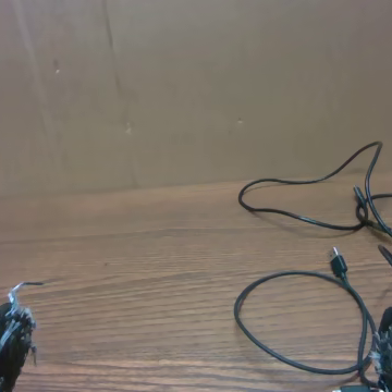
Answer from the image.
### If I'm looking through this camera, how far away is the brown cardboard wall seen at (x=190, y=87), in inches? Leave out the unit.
22.5

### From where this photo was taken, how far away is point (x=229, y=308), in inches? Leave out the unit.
13.8

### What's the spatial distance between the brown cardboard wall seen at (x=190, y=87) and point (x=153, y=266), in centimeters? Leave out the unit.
29.9

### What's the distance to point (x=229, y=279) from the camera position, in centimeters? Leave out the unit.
39.0

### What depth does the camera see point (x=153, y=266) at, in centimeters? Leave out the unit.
43.1

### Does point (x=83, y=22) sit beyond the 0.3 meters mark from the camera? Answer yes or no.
Yes.

